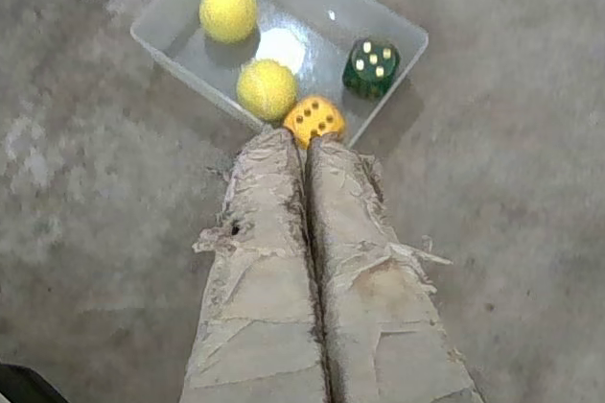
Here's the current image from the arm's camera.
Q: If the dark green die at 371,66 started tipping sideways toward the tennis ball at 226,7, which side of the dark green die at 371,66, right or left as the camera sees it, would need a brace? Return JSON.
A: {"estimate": "left"}
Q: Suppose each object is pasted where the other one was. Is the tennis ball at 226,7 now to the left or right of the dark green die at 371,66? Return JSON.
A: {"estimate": "right"}
